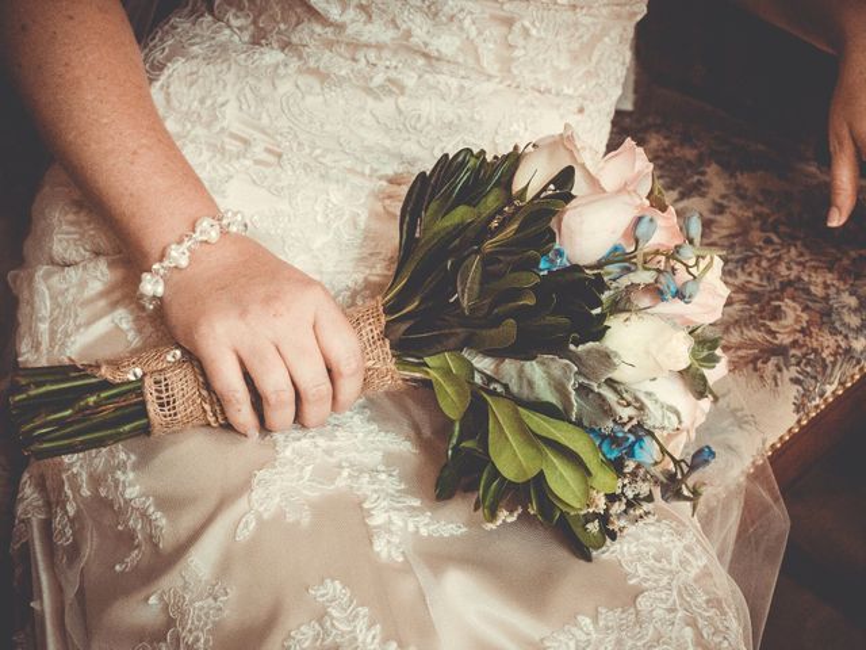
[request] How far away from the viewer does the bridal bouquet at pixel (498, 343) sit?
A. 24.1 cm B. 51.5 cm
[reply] B
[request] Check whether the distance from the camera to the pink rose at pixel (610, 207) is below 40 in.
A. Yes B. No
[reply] A
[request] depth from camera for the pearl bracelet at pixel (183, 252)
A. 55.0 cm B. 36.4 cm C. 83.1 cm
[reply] A
